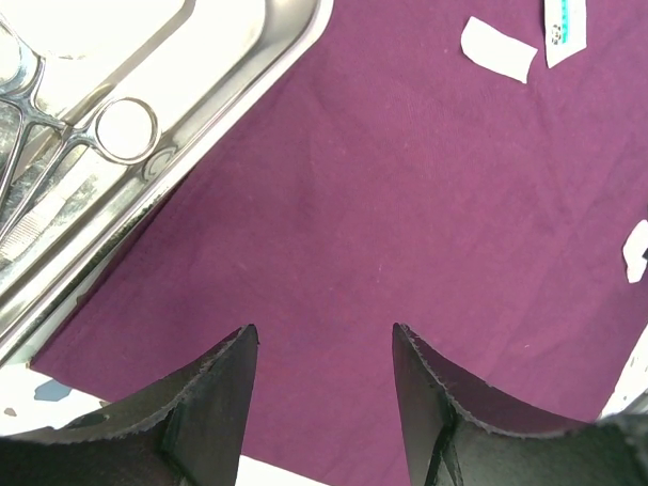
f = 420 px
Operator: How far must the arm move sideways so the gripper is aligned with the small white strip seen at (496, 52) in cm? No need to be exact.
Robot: right by 11 centimeters
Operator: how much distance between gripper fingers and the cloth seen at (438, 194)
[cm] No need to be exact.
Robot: 16 centimeters
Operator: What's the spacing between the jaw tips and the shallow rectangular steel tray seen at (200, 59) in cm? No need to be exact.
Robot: 13 centimeters
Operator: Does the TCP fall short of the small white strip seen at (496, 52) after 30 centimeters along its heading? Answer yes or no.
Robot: no
